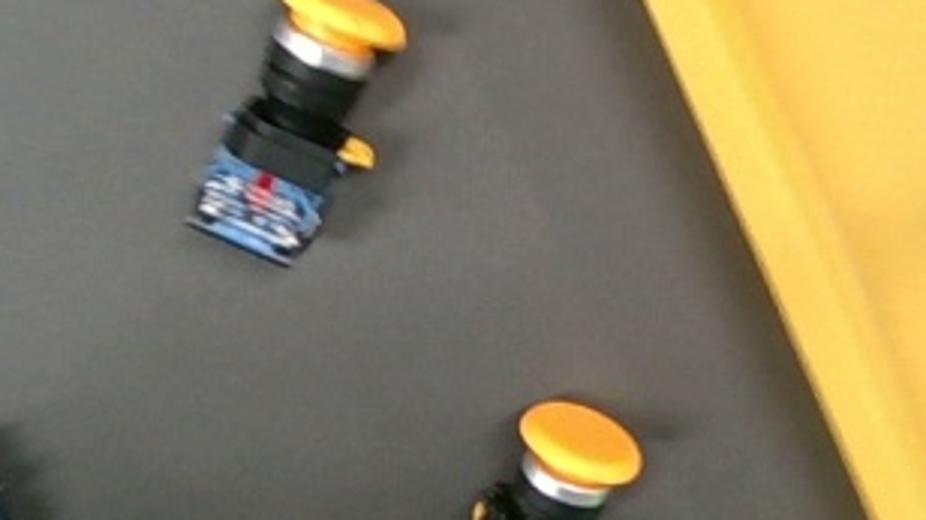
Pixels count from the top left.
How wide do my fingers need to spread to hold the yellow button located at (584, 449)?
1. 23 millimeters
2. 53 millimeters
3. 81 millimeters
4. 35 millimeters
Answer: 4
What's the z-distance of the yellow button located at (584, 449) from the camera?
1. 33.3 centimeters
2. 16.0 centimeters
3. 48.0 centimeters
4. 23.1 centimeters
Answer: 1
